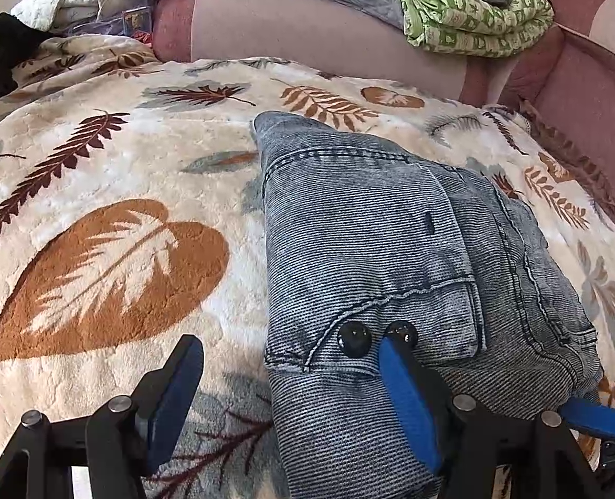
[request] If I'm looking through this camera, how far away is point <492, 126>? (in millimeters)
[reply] 539 mm
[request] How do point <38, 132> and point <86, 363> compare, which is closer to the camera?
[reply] Point <86, 363>
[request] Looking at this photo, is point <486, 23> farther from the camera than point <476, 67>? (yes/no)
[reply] No
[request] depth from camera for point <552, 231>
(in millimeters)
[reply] 293 mm
